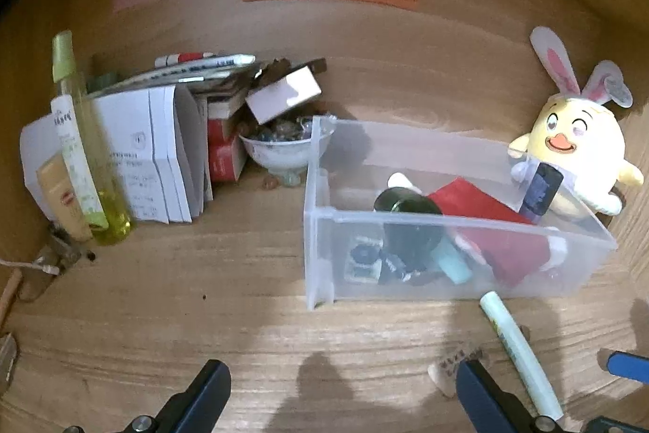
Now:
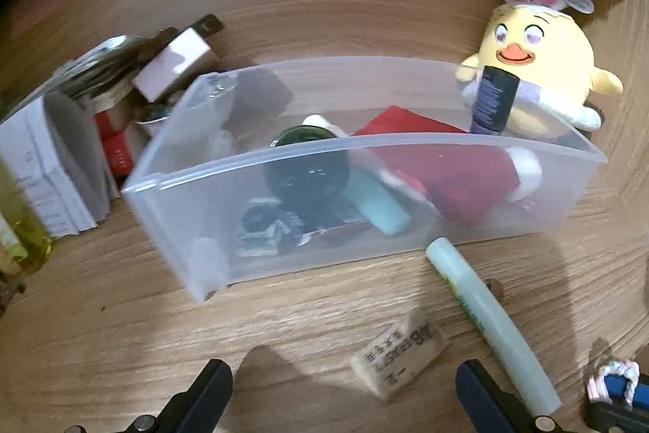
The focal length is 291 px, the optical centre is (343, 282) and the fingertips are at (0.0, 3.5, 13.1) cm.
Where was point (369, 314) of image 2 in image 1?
[439, 338]
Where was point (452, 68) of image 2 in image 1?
[507, 146]
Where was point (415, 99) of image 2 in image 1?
[475, 170]
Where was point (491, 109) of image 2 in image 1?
[538, 199]
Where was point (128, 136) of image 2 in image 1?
[233, 149]
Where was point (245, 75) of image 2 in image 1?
[345, 126]
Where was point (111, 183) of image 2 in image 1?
[208, 186]
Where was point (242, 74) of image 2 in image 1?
[343, 124]
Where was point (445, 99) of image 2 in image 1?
[498, 173]
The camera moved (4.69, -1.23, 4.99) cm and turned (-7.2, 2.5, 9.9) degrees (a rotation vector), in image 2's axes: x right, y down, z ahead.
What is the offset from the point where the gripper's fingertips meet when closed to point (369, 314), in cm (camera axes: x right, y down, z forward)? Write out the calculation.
In image 1: (439, 338)
Lens distortion: too large to triangulate
Depth by eye ~ 14.0 cm
Right of the camera = (x - centre x) * depth / focal length = (369 - 343) * 14.0 / 291 = 1.3 cm
Down from the camera = (y - centre y) * depth / focal length = (314 - 282) * 14.0 / 291 = 1.5 cm
Offset = (right, down, depth) - fingertips = (1.3, 1.5, 14.0) - (0.0, 3.5, 13.1) = (1.3, -2.0, 0.9) cm
Between the fingers? maybe
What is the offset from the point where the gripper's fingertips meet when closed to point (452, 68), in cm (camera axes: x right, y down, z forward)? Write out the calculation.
In image 1: (507, 146)
Lens distortion: too large to triangulate
Depth by eye ~ 19.8 cm
Right of the camera ~ 10.0 cm
Down from the camera ~ -19.6 cm
Offset = (right, down, depth) - fingertips = (10.0, -19.6, 19.8) - (0.0, 3.5, 13.1) = (10.0, -23.1, 6.7) cm
Between the fingers? no
